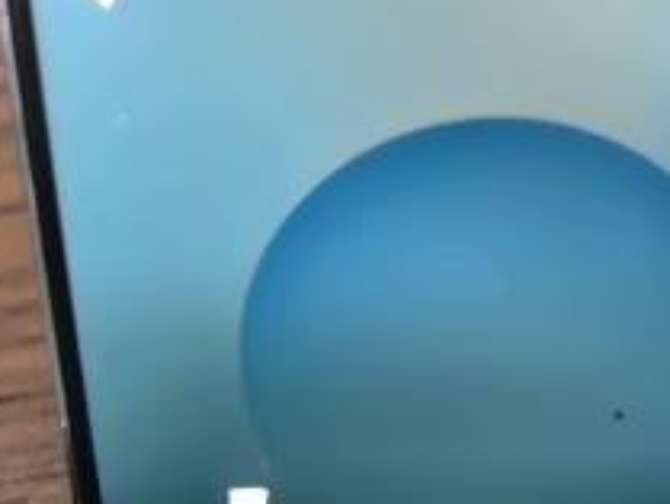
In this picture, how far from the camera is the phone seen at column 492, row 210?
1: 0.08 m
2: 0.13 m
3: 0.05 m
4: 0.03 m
1
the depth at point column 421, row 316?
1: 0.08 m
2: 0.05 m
1
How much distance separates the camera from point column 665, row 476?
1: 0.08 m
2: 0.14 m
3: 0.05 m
1
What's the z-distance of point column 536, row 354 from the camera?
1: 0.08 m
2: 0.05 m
1
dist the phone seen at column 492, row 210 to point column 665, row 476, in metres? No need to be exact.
0.03 m
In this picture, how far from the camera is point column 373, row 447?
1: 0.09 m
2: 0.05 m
1
